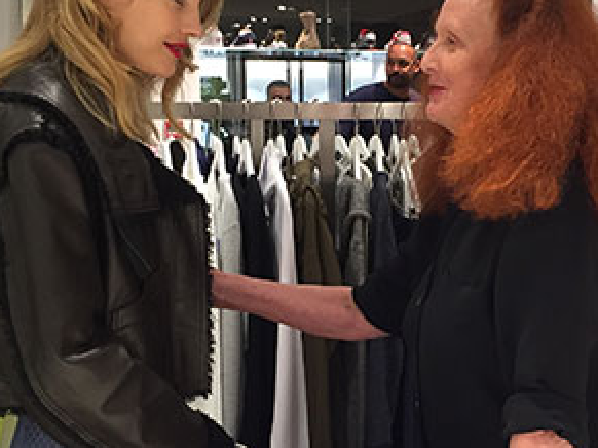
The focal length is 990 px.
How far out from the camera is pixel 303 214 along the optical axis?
8.55ft

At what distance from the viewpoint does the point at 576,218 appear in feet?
4.11

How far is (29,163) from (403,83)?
2754mm

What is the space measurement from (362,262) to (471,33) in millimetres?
1265

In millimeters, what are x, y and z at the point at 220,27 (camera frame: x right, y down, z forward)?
(-393, -999, 5151)

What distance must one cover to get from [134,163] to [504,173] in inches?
19.1

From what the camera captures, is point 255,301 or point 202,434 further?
point 255,301

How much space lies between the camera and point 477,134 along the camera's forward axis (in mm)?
1286

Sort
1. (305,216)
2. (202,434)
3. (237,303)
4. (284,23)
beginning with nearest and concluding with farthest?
(202,434) → (237,303) → (305,216) → (284,23)

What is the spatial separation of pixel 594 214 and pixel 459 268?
0.21m

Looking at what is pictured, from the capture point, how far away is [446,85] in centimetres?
144

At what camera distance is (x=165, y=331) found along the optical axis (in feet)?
4.53

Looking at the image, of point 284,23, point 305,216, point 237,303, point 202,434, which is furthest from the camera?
point 284,23

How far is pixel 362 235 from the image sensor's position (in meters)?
2.61

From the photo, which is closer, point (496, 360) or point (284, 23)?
point (496, 360)

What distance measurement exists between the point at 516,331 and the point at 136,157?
1.81 ft

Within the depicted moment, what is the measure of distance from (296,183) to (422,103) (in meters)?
1.10

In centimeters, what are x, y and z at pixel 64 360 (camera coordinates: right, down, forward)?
(-28, 17, 122)

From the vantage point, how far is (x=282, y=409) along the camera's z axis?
2567 mm

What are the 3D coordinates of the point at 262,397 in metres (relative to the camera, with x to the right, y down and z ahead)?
(-0.10, 0.46, 2.63)

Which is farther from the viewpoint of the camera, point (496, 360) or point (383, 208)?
point (383, 208)

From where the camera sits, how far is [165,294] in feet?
4.54

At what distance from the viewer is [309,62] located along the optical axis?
531cm
